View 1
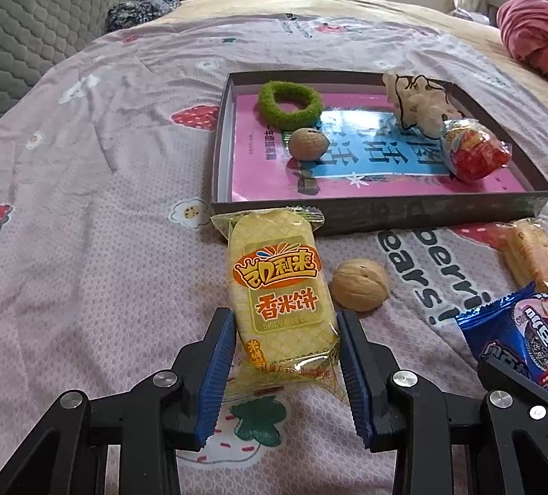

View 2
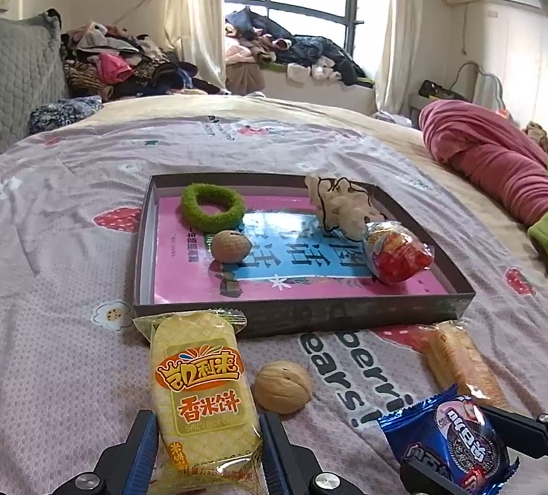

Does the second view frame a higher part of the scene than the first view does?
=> yes
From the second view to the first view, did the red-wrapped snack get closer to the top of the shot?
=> yes
